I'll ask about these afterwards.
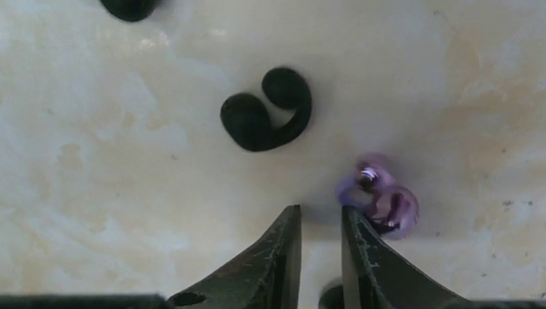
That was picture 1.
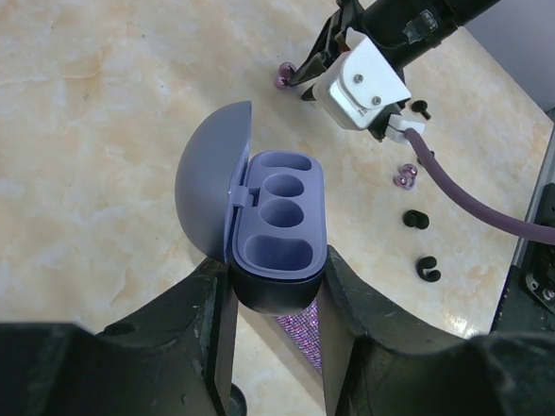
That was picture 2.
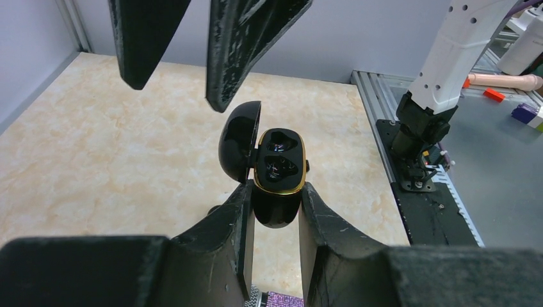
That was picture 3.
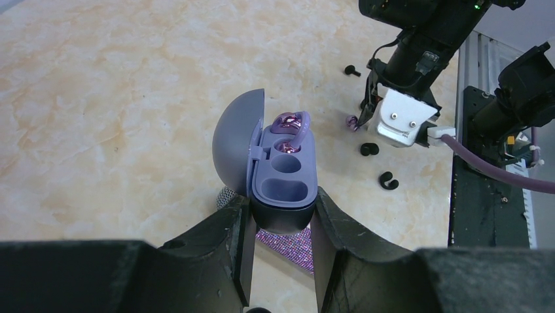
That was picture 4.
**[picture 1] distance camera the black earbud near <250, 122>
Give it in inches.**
4.9

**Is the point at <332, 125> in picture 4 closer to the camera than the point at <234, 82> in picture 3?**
no

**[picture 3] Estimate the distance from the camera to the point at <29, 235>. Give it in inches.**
14.7

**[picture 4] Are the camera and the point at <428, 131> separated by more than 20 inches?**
no

